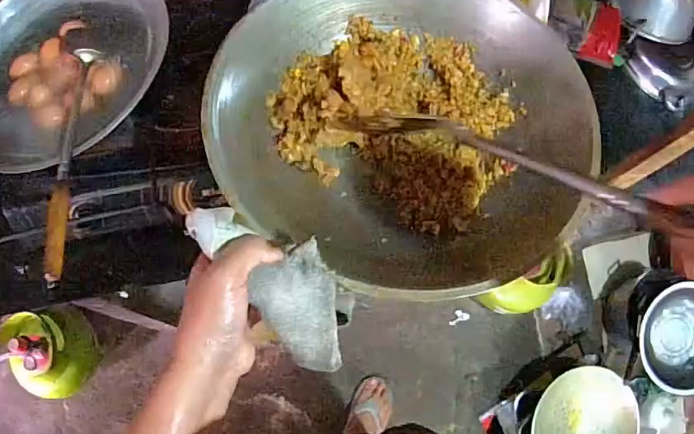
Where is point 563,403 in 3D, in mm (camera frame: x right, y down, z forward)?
(601, 495, 1239)

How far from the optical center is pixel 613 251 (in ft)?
5.202

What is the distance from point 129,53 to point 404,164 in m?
0.434

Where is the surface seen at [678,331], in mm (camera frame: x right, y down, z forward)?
(1004, 306, 1268)

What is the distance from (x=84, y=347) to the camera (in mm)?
1233

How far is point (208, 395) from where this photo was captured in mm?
342

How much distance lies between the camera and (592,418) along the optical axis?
4.018 ft

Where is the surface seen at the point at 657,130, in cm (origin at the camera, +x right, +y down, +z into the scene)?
(69.7, -22.4, 99.1)

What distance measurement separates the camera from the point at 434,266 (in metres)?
0.496

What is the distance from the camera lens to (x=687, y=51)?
94.7 cm

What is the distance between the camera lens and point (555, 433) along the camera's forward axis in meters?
1.232

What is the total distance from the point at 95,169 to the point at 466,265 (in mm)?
536

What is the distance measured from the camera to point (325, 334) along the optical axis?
14.14 inches

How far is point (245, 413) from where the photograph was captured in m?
1.261
